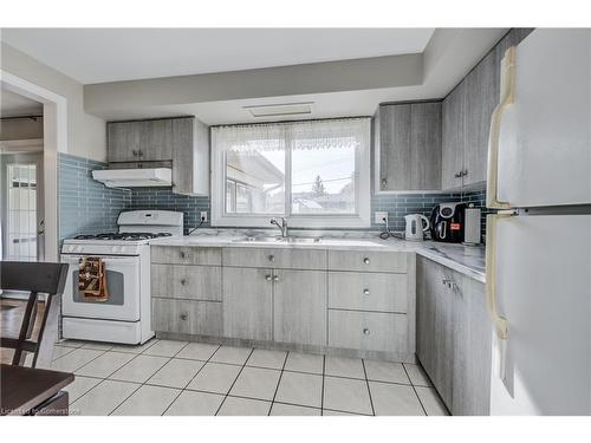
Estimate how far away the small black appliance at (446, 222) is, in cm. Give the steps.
Opposite edges: (450, 202), (450, 242)
Actual size ≈ 31.9 cm
Apparent size = 242 - 202 = 40 px
Focal length ≈ 270 px
Depth = focal length * actual size / apparent size = 270 * 31.9 / 40 = 215.3 cm
